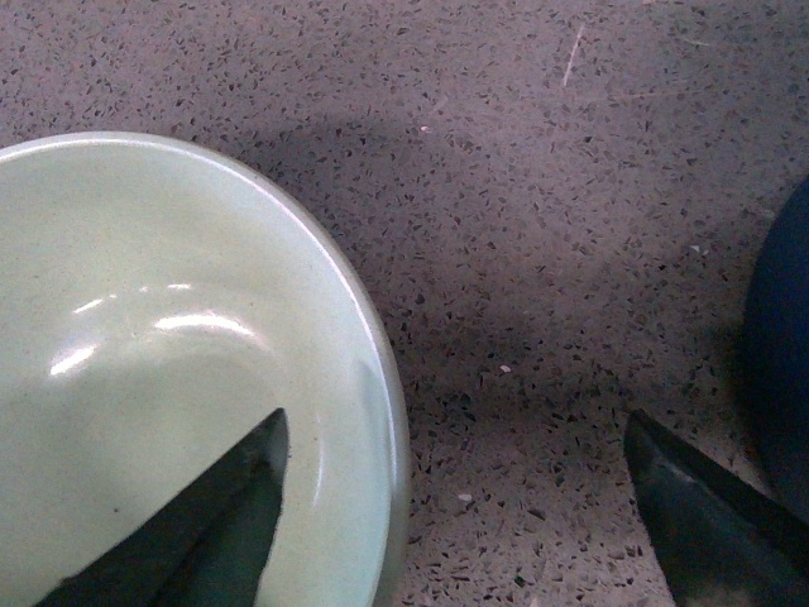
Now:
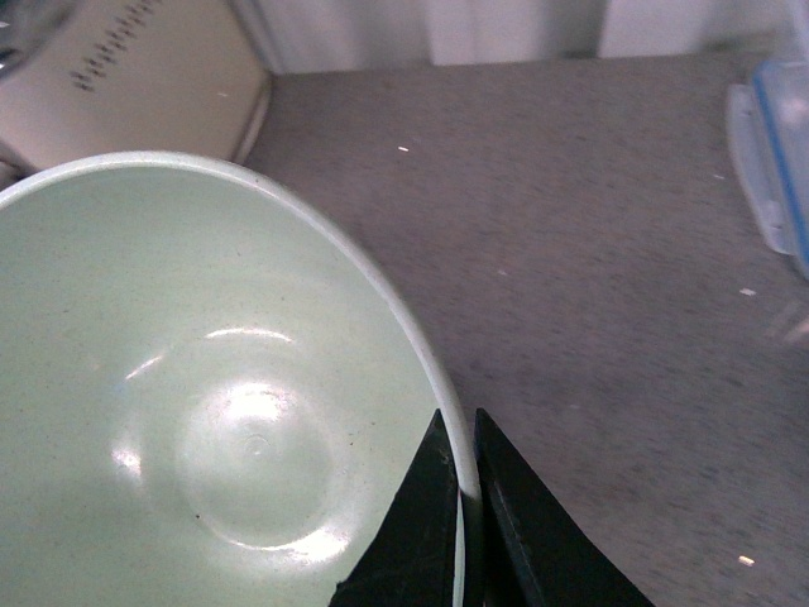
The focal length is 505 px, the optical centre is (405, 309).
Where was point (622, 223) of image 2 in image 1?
out of view
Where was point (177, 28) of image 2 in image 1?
out of view
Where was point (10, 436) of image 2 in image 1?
out of view
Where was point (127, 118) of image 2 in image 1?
out of view
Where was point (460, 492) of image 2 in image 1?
on the gripper
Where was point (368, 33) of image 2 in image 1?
out of view
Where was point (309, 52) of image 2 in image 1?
out of view
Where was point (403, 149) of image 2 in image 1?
out of view
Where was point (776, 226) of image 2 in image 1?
out of view
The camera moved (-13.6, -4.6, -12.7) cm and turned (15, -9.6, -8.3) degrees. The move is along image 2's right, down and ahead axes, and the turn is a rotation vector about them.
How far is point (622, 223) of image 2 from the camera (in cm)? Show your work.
Match in image 1: out of view, so can't triangulate
Depth by eye ~ 34.4 cm
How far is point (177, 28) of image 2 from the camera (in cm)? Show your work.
Match in image 1: out of view, so can't triangulate
Depth by eye ~ 36.8 cm
